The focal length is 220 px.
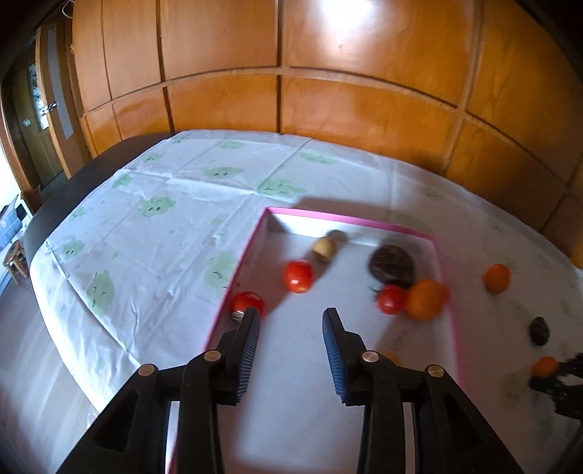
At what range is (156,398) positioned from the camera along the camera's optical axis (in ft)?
0.176

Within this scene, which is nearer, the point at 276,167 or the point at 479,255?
the point at 479,255

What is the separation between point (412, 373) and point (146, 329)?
203 millimetres

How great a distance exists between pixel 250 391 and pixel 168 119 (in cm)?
74.6

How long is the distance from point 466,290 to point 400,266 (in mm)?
112

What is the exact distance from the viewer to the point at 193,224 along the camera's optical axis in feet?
0.844

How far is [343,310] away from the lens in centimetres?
18.4

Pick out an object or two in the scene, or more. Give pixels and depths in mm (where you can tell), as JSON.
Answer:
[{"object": "red tomato", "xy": [249, 303]}, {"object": "pink tray", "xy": [349, 221], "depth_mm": 223}]

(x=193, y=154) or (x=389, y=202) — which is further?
(x=193, y=154)

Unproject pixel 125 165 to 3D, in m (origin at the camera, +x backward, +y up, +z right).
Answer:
(-0.398, 0.211, -0.393)

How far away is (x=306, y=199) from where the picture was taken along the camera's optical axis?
0.285 metres

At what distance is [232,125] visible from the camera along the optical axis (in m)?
0.499

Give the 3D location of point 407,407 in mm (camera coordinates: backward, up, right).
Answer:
(-131, -124, 95)

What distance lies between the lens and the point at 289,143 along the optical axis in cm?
40.9

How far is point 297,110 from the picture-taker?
41.9 centimetres

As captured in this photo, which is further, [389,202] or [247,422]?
[389,202]

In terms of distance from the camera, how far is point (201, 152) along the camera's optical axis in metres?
0.397

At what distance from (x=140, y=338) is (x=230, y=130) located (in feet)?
1.638
